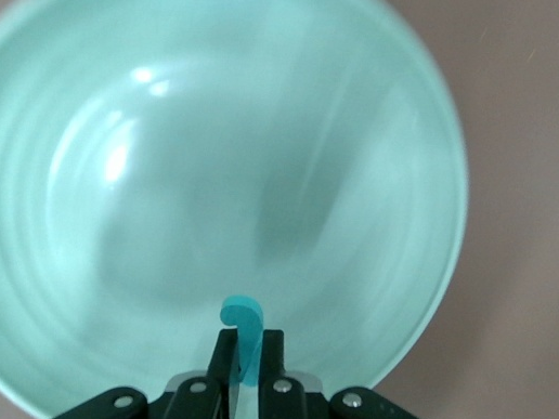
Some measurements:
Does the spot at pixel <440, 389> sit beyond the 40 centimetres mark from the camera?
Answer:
No.
